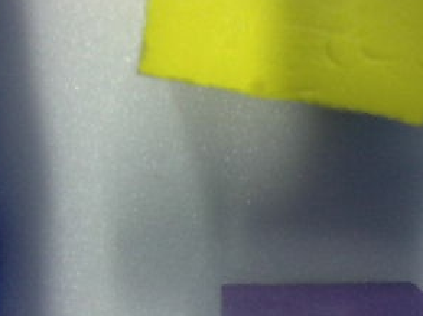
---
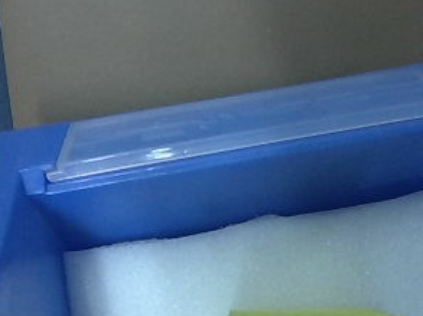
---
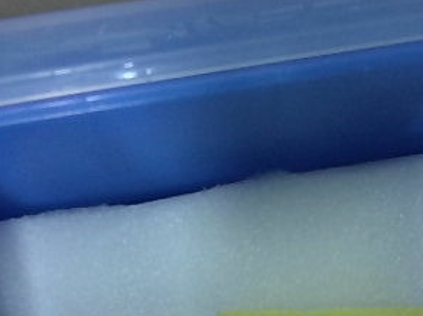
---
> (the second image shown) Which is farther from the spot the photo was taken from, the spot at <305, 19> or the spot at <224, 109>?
the spot at <305, 19>
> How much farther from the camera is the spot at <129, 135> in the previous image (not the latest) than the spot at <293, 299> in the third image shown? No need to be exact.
3 inches
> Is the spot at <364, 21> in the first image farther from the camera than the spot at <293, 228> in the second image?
nope
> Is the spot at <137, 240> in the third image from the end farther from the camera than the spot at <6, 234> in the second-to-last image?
nope
